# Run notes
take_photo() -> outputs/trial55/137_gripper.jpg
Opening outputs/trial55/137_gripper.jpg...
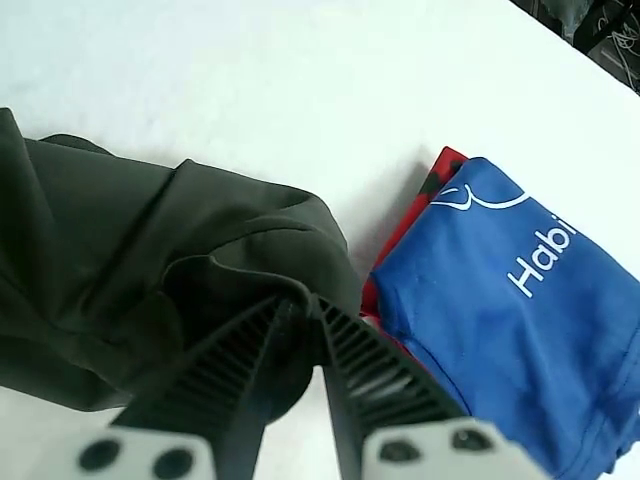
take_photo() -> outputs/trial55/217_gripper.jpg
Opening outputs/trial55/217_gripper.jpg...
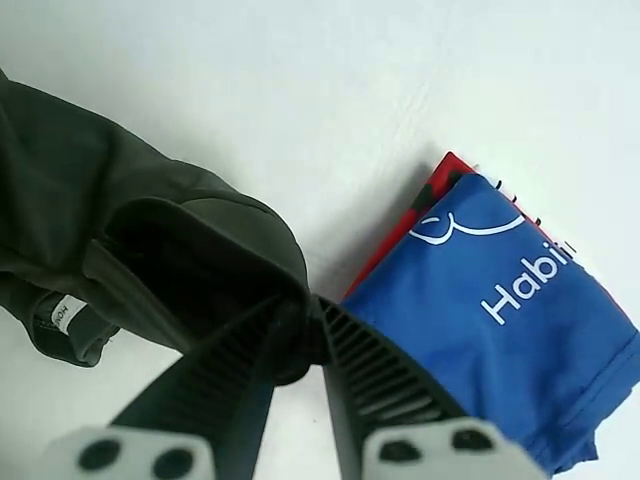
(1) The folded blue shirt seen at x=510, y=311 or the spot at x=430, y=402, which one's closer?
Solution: the spot at x=430, y=402
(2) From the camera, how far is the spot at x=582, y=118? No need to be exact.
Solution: ~33 cm
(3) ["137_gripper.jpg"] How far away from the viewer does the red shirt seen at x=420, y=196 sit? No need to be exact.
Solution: ~28 cm
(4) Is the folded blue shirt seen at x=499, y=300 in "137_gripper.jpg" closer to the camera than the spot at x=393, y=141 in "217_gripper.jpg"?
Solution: yep
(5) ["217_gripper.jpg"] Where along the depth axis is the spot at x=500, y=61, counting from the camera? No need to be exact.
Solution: ~31 cm
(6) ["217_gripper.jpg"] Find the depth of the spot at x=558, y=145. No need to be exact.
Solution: ~33 cm
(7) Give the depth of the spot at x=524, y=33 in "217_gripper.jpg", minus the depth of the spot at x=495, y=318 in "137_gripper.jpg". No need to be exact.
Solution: 9 cm
